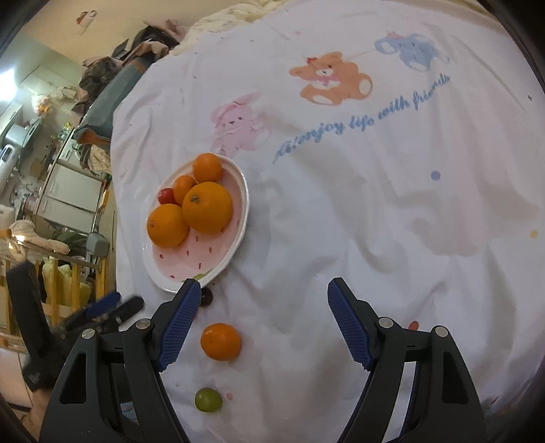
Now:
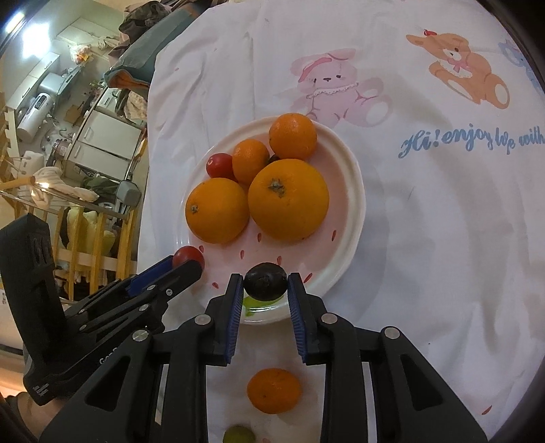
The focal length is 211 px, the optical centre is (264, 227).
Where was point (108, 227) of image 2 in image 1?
[83, 280]
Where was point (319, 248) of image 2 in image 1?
[231, 233]
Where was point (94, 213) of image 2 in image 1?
[67, 266]
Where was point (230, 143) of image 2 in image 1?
[172, 179]
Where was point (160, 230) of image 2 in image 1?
[132, 250]
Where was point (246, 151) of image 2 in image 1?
[181, 183]
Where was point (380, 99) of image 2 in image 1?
[264, 128]
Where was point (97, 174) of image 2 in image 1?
[65, 228]
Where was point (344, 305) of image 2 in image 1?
[251, 264]
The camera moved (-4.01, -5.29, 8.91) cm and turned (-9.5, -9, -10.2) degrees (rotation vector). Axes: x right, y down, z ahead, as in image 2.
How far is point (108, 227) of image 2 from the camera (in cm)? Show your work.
Same point in image 1: (83, 280)
Lens distortion: too large to triangulate
Estimated depth ≈ 159.0 cm
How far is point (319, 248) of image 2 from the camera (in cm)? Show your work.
Same point in image 1: (231, 233)
Lens distortion: small
With the camera's turn undone = (231, 233) rotated by (9.5, 9, 10.2) degrees = (267, 195)
Disparity in y = 195 - 248 = -53 px
Pixels from centre = 195 - 227 = -32 px
Depth = (focal length * move down - pixels from centre * move ahead) / disparity = (211 * (-5.29) - (-32) * 8.91) / (-53) = (-1116.19 - (-285.12)) / (-53) = -831.07 / (-53) = 15.7 cm
